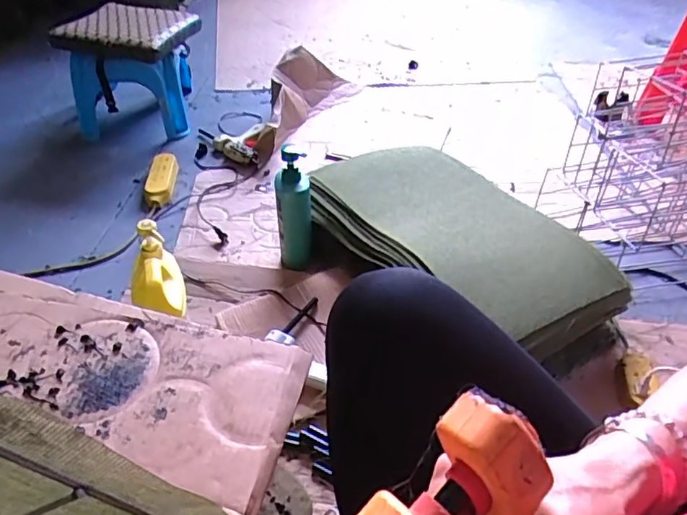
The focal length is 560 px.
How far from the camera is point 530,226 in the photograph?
1073mm

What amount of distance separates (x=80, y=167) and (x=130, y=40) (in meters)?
0.327

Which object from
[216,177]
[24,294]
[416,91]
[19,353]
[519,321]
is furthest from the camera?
[416,91]

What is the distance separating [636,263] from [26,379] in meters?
1.122

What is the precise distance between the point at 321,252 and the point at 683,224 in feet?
2.524

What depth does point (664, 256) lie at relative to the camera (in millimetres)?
1182

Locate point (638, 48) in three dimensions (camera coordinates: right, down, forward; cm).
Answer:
(127.8, -90.6, 244.5)

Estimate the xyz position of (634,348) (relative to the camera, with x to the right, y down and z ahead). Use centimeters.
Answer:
(51.9, 16.3, 100.6)

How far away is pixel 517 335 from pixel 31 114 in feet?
5.029

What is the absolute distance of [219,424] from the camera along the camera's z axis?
0.484 metres

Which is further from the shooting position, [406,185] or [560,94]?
[560,94]

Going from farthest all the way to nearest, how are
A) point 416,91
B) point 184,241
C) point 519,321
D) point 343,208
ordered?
1. point 416,91
2. point 184,241
3. point 343,208
4. point 519,321

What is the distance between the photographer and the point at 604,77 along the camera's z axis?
5.607 feet

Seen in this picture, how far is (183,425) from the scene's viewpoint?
48.1cm

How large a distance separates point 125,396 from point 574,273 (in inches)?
29.45

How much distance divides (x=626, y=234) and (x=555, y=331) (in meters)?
0.426

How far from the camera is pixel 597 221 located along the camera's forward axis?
1.187 m

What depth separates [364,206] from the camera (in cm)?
106.8

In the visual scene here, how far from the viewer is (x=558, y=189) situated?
1.280 metres

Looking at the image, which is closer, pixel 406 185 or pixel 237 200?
pixel 406 185

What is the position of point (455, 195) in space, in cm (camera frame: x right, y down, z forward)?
(22.6, -12.5, 113.3)

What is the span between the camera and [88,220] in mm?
1220

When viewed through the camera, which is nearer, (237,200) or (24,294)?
(24,294)
